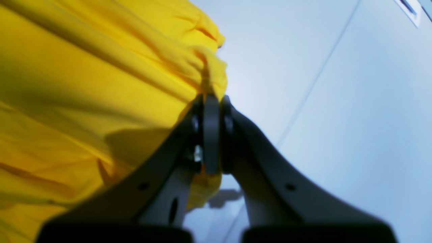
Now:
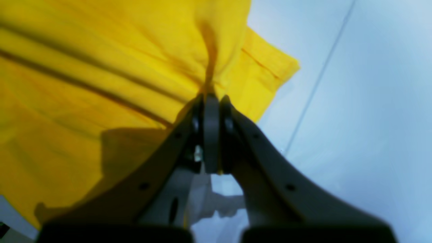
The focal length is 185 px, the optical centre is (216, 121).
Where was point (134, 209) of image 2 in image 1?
on the gripper
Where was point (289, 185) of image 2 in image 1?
on the gripper
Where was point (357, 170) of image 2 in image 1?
out of view
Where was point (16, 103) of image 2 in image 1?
out of view
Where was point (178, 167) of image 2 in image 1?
on the gripper
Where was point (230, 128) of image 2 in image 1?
on the gripper
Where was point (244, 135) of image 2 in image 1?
on the gripper
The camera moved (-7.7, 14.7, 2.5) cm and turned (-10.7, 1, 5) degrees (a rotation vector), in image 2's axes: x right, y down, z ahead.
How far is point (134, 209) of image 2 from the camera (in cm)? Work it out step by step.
Same point in image 1: it moves with the camera, so can't triangulate
Depth by eye ~ 4.9 cm
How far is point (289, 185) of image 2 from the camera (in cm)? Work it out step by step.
Same point in image 1: it moves with the camera, so can't triangulate
Depth by eye ~ 5.9 cm
